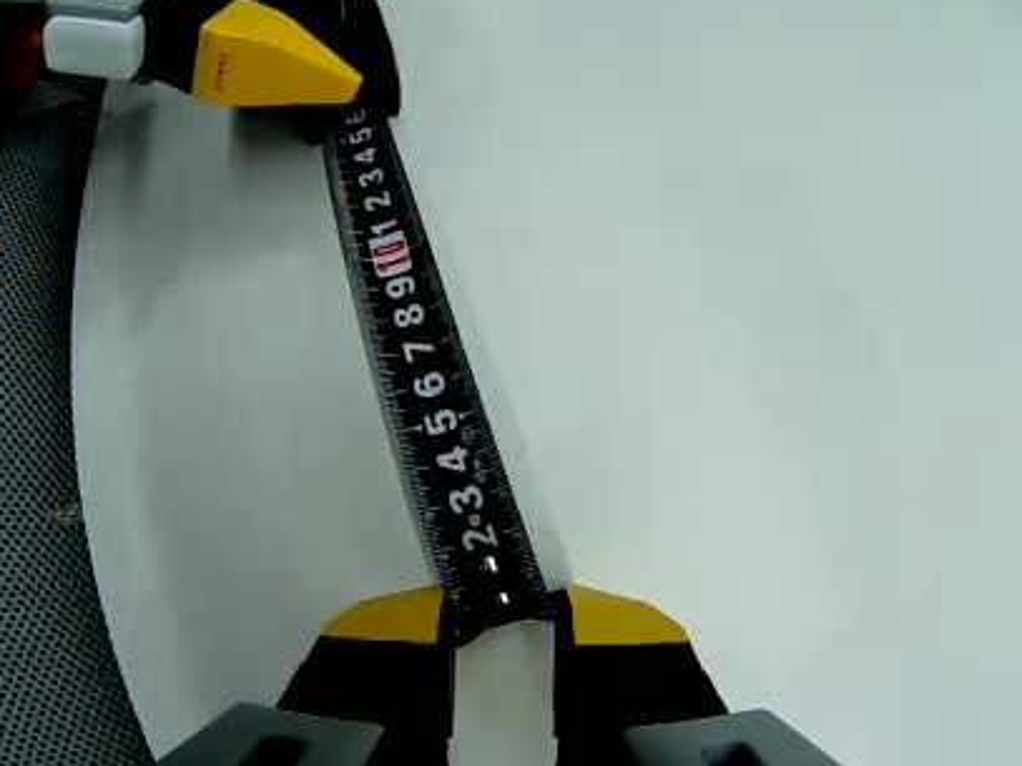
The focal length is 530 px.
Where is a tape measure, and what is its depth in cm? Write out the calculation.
Pixel: (453, 470)
Edges: (380, 387), (466, 358)
Apparent span = √((466 − 380)² + (387 − 358)²) = 91 px
True span ≈ 2.1 cm
Distance = focal length × true span / apparent span = 530 × 2.1 / 91 = 12.2 cm
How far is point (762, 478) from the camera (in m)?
0.131
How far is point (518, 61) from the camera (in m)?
0.183
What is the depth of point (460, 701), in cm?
11.5
